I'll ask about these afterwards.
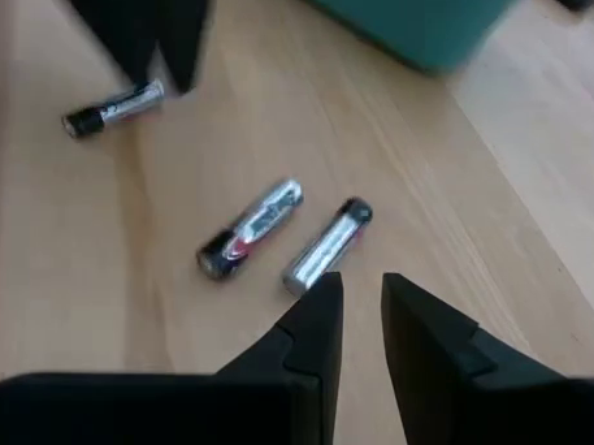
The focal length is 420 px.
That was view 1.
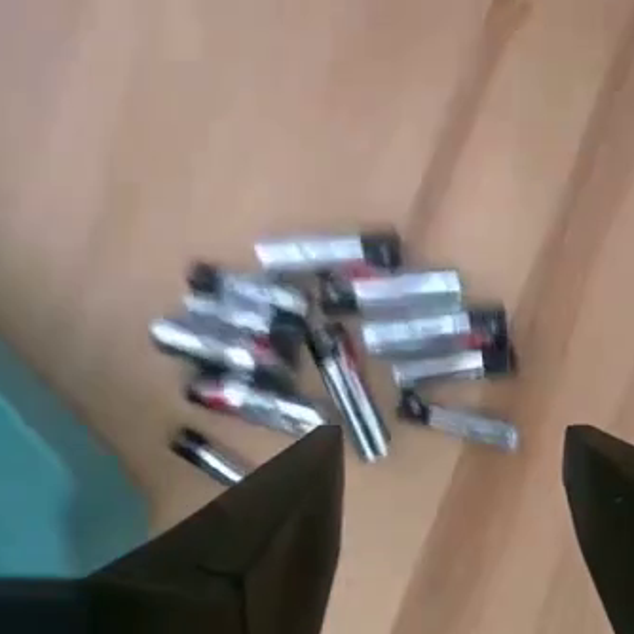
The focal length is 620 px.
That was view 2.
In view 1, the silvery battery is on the left.
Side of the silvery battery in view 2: right.
